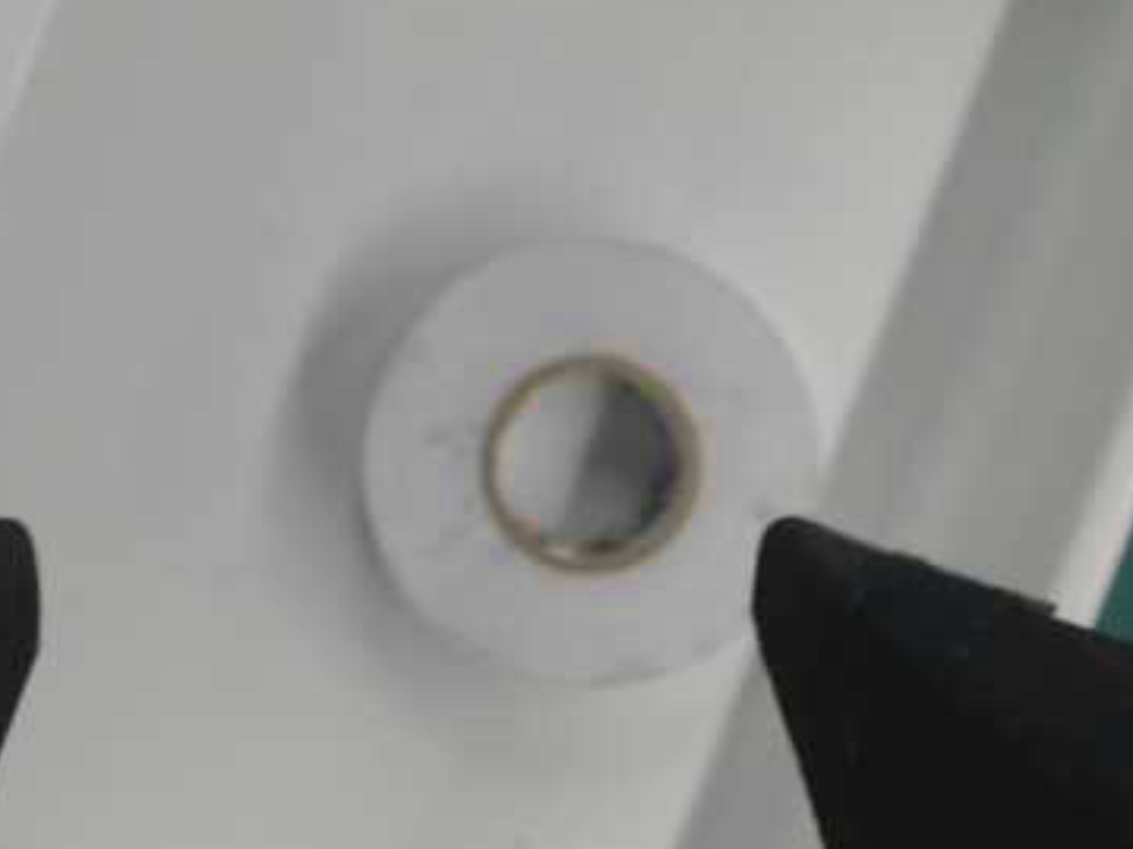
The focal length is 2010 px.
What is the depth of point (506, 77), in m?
0.36
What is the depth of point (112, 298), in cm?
35.9
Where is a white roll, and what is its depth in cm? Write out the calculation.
Location: (594, 421)
Edge pixels: (484, 653), (689, 262)
Apparent size = √((689 − 484)² + (653 − 262)²) = 441 px
True size ≈ 7.5 cm
Depth = focal length × true size / apparent size = 2010 × 7.5 / 441 = 34.2 cm
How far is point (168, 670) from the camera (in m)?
0.36
